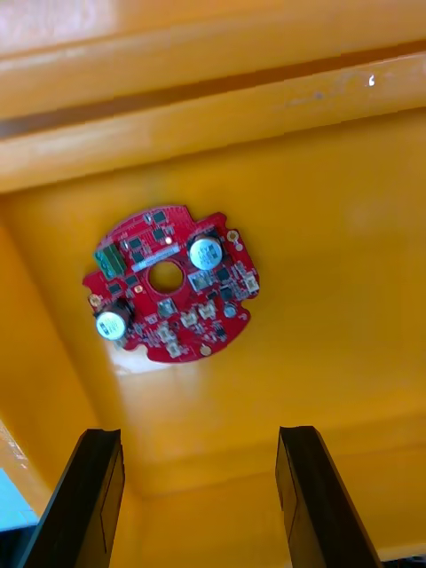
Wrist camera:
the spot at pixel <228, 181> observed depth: 17.8cm
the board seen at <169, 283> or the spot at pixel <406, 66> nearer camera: the spot at pixel <406, 66>
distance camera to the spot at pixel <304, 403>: 25.4cm
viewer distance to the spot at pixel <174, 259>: 18.5cm
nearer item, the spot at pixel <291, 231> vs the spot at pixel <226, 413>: the spot at pixel <291, 231>
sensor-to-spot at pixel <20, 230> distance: 18.2cm
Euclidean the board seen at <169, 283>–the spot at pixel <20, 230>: 8.2cm
